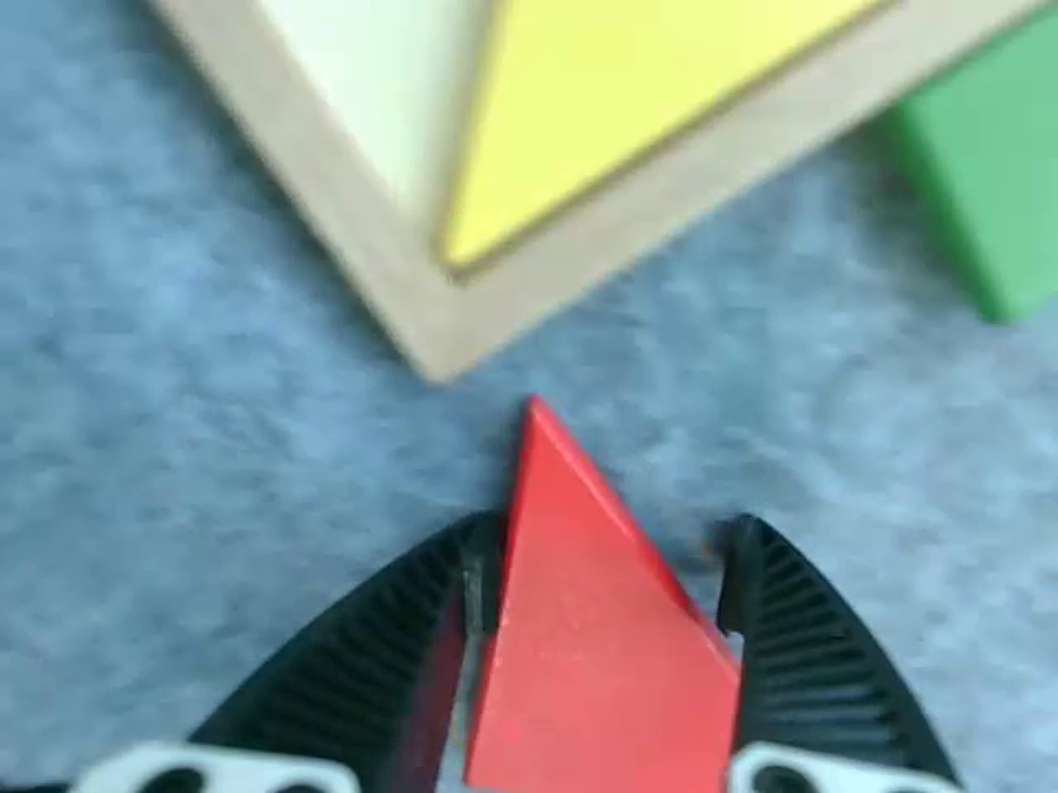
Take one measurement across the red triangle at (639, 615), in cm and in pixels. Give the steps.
Actual size ≈ 3.2 cm
Opposite edges: (504, 592), (714, 629)
Size in pixels = sqrt((714 - 504)^2 + (629 - 592)^2) = 213 px
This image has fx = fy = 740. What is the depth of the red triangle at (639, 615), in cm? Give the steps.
Depth = focal length * actual size / size in pixels = 740 * 3.2 / 213 = 11.1 cm
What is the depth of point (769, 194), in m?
0.103
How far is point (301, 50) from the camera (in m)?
0.094
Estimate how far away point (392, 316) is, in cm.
9.8
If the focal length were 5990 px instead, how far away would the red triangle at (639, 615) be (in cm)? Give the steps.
Depth = focal length * actual size / size in pixels = 5990 * 3.2 / 213 = 90.0 cm
